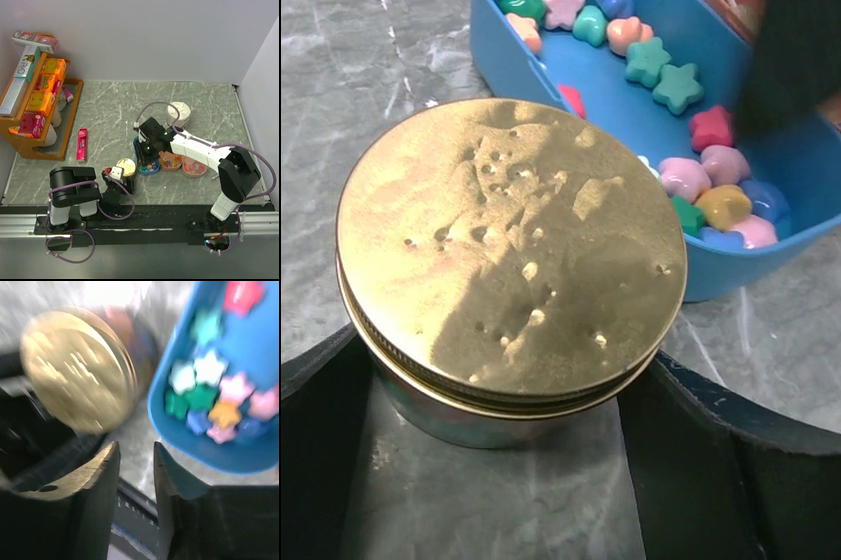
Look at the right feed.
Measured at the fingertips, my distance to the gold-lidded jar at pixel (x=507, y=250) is 55 millimetres.
